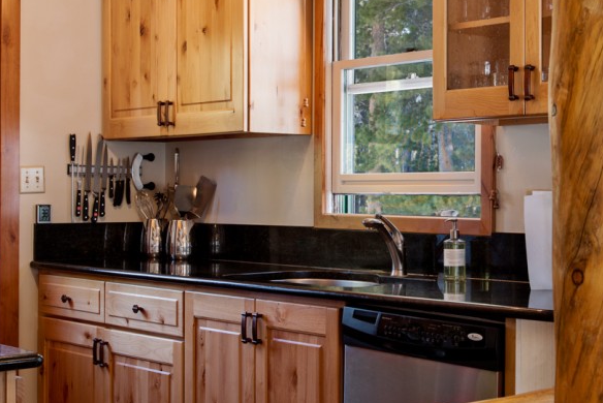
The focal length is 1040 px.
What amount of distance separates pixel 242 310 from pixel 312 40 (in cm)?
127

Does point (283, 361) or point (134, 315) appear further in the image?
point (134, 315)

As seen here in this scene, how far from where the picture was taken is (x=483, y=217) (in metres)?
3.44

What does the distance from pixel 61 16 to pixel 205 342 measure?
188 cm

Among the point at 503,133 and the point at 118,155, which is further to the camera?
the point at 118,155

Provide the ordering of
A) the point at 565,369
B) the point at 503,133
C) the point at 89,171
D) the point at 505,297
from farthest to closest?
the point at 89,171 → the point at 503,133 → the point at 505,297 → the point at 565,369

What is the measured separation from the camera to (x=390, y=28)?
389cm

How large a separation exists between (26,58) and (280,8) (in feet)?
4.02

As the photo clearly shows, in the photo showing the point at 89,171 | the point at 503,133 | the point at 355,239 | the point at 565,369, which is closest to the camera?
the point at 565,369

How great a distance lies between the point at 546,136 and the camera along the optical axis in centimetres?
322

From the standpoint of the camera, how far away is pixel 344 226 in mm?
4058

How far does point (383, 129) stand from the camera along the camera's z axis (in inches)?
155

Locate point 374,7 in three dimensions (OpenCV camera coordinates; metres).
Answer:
(0.28, -0.74, 3.97)

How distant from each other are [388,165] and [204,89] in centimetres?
82

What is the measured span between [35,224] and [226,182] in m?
0.83

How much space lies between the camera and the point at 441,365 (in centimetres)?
274

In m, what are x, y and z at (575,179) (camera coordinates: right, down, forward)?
(0.34, -0.03, 1.26)

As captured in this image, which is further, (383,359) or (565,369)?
(383,359)

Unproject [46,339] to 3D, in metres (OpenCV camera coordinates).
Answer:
(-1.06, 0.58, 4.55)

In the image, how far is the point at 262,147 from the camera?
446 cm

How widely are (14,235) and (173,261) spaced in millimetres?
679

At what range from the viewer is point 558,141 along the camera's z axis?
1.29 m

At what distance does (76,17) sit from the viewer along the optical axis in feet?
15.7
